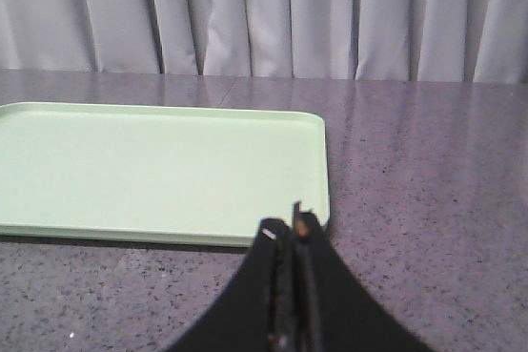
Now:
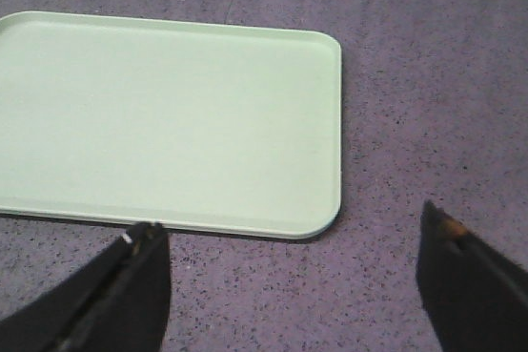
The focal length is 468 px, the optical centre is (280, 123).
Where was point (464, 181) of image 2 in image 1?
[456, 210]
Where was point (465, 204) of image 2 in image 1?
[460, 225]
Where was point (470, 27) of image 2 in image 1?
[444, 115]
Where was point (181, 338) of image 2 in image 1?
[149, 333]
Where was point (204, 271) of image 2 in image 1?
[181, 277]
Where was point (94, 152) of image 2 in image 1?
[74, 191]
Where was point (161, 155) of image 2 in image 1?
[143, 193]
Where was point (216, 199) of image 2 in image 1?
[198, 223]
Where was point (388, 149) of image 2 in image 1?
[376, 188]
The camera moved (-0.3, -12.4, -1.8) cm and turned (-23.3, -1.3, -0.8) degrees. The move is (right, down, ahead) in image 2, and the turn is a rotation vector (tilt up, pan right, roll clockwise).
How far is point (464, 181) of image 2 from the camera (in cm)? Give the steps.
In image 1: (456, 210)
Lens distortion: small
With the camera's turn undone = (456, 210) rotated by (23.3, 1.3, 0.8) degrees = (470, 19)
Shift in y = 19 − 181 = -162 px
Pixels from centre = 19 − 123 = -104 px
Depth = (focal length × move down − pixels from centre × move ahead) / shift = (468 × (-12.4) − (-104) × (-1.8)) / (-162) = (-5803.2 − 187.2) / (-162) = -5990.4 / (-162) = 37.0 cm
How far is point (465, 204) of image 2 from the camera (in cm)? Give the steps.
In image 1: (460, 225)
Lens distortion: small
With the camera's turn undone = (460, 225) rotated by (23.3, 1.3, 0.8) degrees = (471, 35)
Shift in y = 35 − 204 = -169 px
Pixels from centre = 35 − 123 = -88 px
Depth = (focal length × move down − pixels from centre × move ahead) / shift = (468 × (-12.4) − (-88) × (-1.8)) / (-169) = (-5803.2 − 158.4) / (-169) = -5961.6 / (-169) = 35.3 cm
